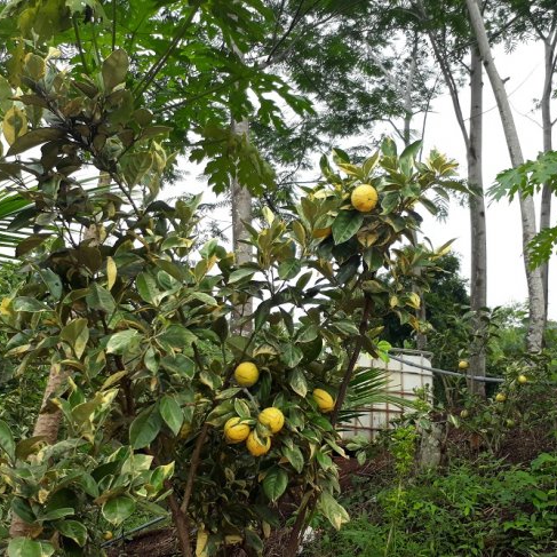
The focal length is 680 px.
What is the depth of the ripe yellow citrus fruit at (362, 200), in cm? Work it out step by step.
Edge pixels: (364, 183), (364, 213)
Physical size ≈ 8.0 cm
Size in the image = 213 - 183 = 30 px
Distance from the camera = focal length × physical size / size in the image = 680 × 8.0 / 30 = 181.3 cm
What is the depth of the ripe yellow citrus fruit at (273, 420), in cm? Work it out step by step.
Edge pixels: (261, 410), (282, 428)
Physical size ≈ 7.1 cm
Size in the image = √((282 - 261)² + (428 - 410)²) = 28 px
Distance from the camera = focal length × physical size / size in the image = 680 × 7.1 / 28 = 172.4 cm
